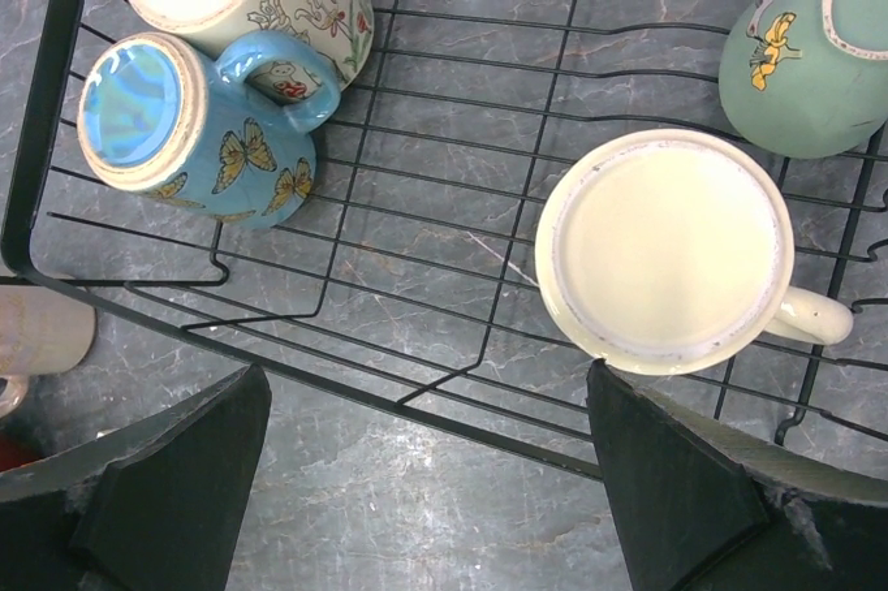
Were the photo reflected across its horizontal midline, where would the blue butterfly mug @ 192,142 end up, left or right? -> left
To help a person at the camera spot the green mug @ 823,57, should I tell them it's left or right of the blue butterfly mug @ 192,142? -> right
